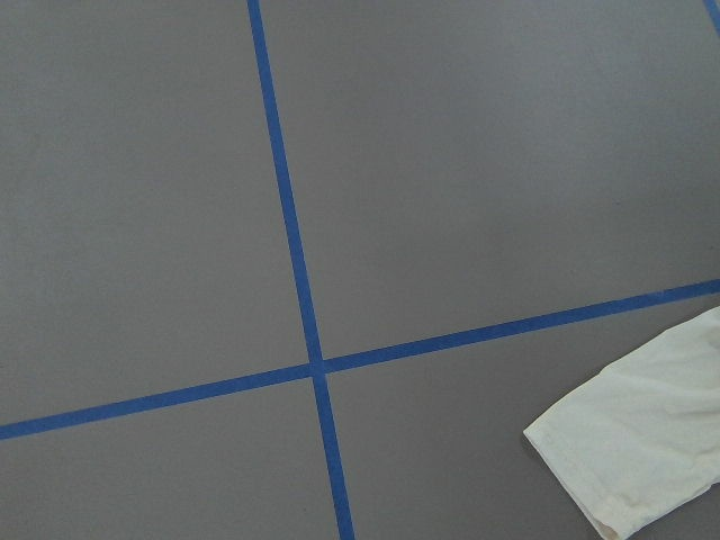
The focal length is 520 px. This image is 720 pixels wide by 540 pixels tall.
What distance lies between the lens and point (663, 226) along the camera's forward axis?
16.19 inches

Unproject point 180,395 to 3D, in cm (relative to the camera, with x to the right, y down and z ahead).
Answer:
(-13.0, 8.8, 37.7)

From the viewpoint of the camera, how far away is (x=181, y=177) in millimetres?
419

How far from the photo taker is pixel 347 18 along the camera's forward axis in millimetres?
457

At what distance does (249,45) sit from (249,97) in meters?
0.05

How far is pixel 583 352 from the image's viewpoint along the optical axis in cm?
38.7

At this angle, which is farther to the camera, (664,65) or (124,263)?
(664,65)

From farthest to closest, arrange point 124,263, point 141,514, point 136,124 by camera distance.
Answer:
point 136,124 → point 124,263 → point 141,514

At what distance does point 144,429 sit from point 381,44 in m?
0.36

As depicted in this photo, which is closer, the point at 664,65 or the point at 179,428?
the point at 179,428

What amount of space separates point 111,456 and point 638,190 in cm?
44.5

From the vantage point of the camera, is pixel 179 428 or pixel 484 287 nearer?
pixel 179 428

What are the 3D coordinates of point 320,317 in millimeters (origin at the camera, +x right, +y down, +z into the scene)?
(-30, 33, 392)

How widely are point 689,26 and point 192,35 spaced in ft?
1.42

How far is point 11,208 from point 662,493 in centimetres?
52.5

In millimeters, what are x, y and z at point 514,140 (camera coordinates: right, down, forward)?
(126, -109, 429)

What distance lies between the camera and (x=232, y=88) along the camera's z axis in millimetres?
439

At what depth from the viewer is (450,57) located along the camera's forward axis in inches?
17.61

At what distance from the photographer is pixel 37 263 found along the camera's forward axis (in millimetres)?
401

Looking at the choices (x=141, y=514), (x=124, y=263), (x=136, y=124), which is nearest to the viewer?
(x=141, y=514)

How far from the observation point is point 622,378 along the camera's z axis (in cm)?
37.8

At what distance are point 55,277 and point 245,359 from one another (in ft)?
0.53

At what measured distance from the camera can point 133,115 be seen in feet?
1.42
